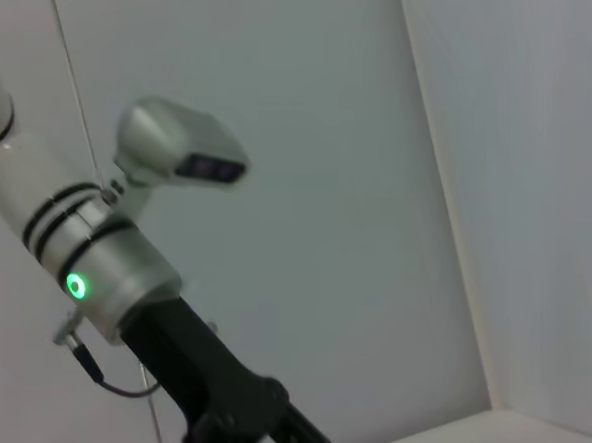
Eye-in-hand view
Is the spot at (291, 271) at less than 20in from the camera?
Nope

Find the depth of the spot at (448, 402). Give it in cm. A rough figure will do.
About 88cm

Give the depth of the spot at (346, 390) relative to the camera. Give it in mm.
About 852mm

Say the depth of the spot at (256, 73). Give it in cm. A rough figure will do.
About 83cm

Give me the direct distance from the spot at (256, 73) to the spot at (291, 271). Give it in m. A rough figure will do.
About 0.22m

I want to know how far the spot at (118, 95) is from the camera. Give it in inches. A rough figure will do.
About 31in

